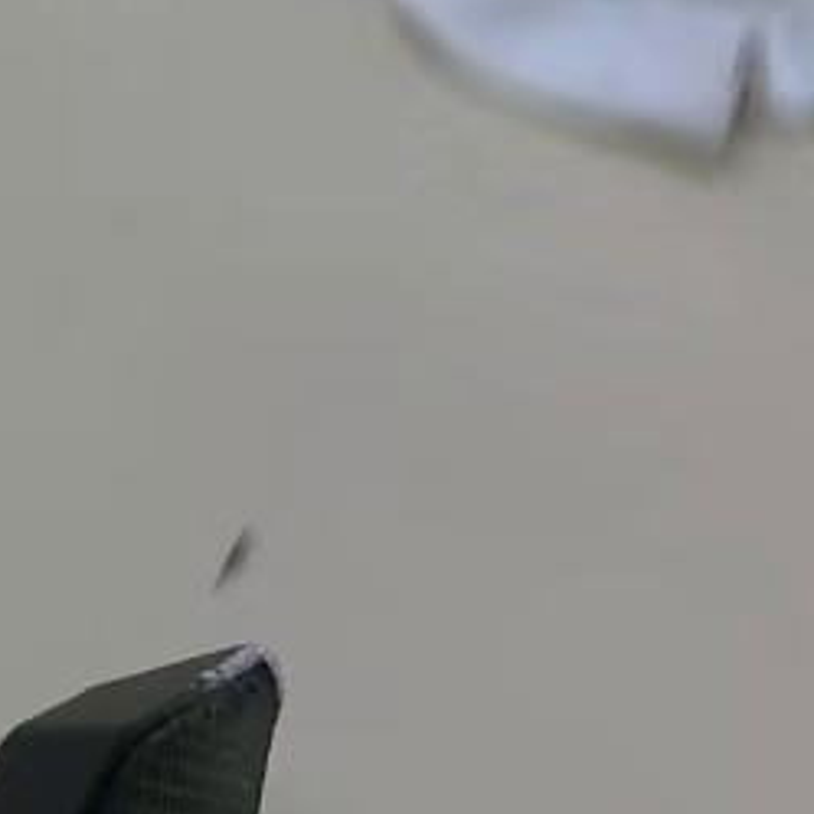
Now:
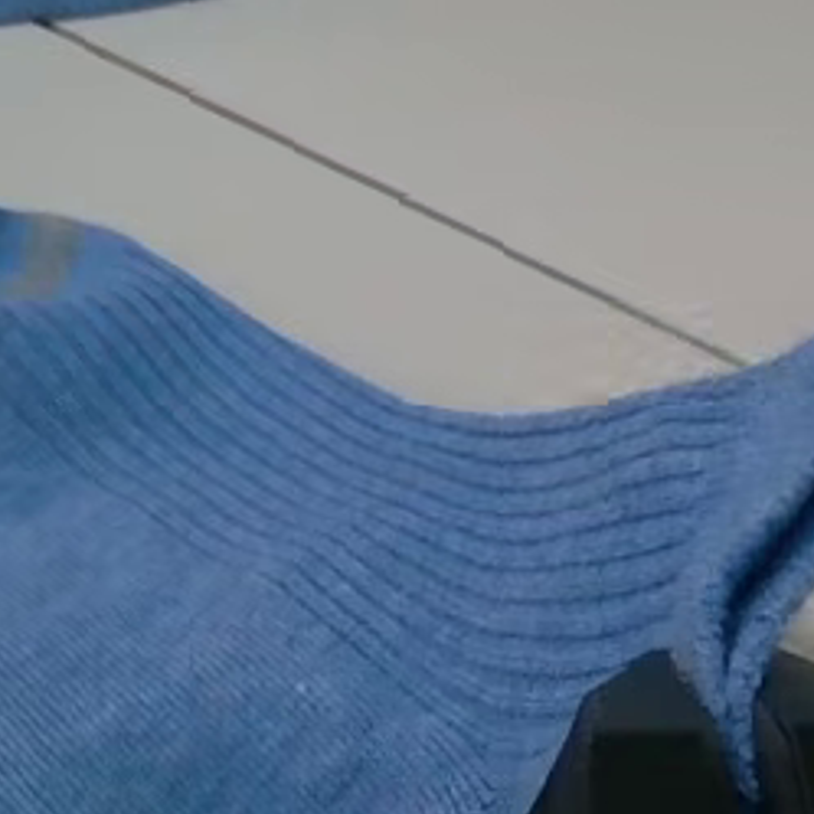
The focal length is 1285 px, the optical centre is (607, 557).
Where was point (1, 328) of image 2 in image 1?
out of view
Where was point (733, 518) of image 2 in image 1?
out of view
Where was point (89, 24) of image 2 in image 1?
out of view
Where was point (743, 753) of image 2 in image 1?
on the gripper
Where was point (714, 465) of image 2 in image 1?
out of view
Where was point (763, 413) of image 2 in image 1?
out of view
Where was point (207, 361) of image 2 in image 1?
out of view
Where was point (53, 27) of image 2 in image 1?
out of view
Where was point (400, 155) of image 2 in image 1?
out of view
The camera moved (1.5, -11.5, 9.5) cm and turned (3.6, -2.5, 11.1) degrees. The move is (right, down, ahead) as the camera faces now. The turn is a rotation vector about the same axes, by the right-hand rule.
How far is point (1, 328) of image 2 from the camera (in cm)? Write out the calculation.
Match in image 1: out of view, so can't triangulate
Depth ≈ 18.7 cm
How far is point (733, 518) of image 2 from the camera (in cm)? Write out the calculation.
Match in image 1: out of view, so can't triangulate
Depth ≈ 9.9 cm
